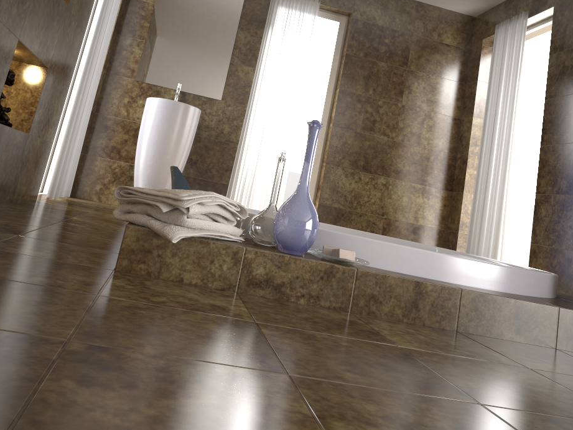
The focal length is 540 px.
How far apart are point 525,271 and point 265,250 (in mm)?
981

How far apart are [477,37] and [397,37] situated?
2.67ft

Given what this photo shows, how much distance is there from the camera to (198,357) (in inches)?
35.5

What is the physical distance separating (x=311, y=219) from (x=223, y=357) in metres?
0.75

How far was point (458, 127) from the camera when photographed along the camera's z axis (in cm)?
518

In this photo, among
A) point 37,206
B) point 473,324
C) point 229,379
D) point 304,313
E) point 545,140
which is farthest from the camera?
point 545,140

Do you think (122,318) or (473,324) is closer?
(122,318)

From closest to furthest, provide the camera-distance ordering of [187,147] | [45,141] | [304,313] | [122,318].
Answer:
[122,318] < [304,313] < [45,141] < [187,147]

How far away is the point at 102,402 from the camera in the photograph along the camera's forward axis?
2.16 feet

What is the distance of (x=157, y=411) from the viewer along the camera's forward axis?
668mm

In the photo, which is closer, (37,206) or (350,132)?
(37,206)

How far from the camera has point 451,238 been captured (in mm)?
5111

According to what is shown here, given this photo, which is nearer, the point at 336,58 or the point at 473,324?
the point at 473,324

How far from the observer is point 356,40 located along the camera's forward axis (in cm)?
493

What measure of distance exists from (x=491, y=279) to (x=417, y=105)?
11.4 ft

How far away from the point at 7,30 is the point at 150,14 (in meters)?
2.72

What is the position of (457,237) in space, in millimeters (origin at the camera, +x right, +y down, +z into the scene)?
(1533, 186, 5009)

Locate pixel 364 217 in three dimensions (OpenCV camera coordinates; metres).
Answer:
(0.71, 0.01, 5.02)

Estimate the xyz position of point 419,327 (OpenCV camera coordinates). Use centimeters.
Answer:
(38, 31, 165)

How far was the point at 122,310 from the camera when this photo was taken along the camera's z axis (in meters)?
1.09

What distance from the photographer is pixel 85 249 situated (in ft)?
5.76

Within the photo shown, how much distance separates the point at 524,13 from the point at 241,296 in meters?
3.99

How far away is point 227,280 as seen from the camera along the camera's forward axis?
1564 millimetres
